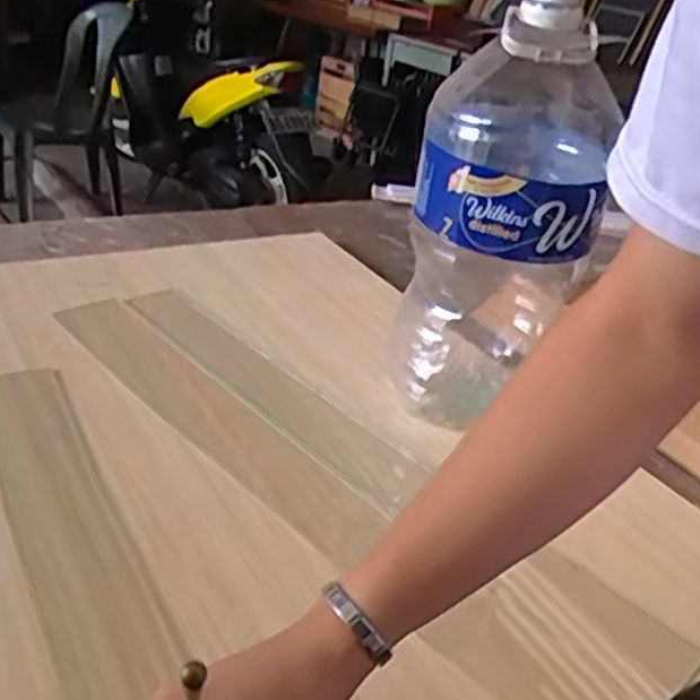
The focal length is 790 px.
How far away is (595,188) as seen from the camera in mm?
637

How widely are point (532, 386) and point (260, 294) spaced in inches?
24.20

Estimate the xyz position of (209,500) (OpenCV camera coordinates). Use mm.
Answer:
(-114, 122, 649)

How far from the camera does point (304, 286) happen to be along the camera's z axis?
1025 mm

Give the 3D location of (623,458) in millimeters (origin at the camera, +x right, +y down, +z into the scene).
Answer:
(144, 57, 418)

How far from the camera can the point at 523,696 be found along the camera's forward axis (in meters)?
0.521

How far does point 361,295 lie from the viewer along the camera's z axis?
1.009m

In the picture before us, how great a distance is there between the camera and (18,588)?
0.547 m

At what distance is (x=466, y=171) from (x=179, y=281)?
472 millimetres

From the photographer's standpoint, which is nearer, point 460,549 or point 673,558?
point 460,549

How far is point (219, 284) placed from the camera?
999 millimetres

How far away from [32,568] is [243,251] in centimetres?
60.8

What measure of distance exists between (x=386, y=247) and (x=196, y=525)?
0.682 m

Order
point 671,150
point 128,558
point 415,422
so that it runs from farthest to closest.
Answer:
point 415,422
point 128,558
point 671,150

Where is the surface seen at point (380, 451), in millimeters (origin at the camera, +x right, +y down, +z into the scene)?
(31, 102, 803)

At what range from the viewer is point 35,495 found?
0.627m

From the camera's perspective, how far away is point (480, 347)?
0.874 meters

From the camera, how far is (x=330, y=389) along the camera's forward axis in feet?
2.634

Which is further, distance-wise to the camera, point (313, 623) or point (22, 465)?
point (22, 465)

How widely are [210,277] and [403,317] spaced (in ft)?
1.042

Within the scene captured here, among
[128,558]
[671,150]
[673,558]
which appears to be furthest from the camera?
[673,558]

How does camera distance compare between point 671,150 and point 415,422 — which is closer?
point 671,150

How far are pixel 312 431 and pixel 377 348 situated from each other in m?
0.135
